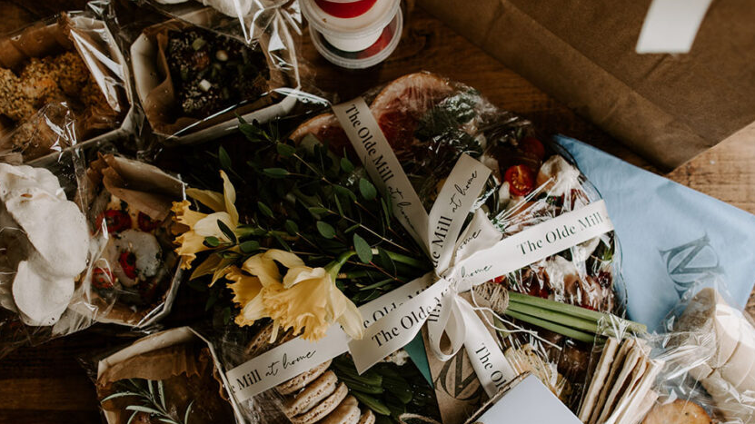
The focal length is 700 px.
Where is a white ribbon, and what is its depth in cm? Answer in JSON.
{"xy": [436, 285], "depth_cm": 44.6}
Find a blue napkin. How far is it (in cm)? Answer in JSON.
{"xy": [671, 233], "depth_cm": 52.9}
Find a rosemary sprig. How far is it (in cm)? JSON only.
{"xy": [160, 414], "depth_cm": 49.0}
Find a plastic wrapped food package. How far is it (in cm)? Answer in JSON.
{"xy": [392, 386], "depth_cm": 47.6}
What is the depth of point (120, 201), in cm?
49.7
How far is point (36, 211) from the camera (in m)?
0.426
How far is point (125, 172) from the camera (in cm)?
48.2
